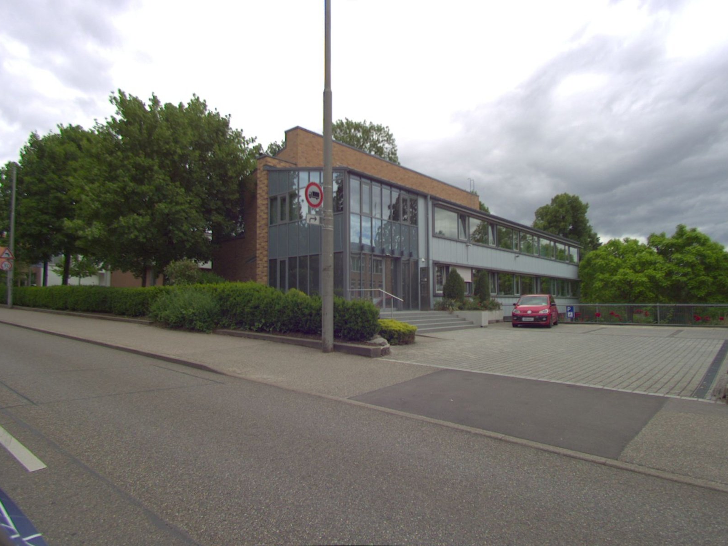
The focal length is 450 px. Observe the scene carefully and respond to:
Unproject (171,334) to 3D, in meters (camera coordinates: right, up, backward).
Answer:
(-5.56, -1.74, -13.02)

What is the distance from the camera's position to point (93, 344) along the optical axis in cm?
1144

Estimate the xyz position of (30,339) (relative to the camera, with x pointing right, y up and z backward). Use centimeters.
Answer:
(-873, -170, -1170)

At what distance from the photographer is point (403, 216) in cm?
2124

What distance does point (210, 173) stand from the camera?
25.7m

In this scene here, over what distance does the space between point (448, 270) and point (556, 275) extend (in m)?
17.7

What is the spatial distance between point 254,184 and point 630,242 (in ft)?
107

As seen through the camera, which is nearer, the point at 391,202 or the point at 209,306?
the point at 209,306

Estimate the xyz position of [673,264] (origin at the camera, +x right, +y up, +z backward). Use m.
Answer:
(24.99, 0.68, -37.15)

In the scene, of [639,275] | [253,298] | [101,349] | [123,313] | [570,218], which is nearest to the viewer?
[101,349]

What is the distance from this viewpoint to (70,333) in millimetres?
13325

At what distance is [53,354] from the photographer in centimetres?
934

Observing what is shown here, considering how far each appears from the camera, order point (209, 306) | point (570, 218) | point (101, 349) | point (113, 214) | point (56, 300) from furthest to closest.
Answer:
point (570, 218) → point (56, 300) → point (113, 214) → point (209, 306) → point (101, 349)

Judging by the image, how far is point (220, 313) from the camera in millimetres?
16152

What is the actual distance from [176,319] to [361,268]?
24.0 ft

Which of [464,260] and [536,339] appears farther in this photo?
[464,260]

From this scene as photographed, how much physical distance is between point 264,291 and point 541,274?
26.1 m

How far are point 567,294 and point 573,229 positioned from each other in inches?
865

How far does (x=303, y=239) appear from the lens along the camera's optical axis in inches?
781

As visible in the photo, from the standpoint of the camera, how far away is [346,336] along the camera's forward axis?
10993mm

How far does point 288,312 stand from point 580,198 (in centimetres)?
5359

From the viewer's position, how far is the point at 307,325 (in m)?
11.8

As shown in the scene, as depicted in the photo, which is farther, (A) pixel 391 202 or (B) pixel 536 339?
(A) pixel 391 202
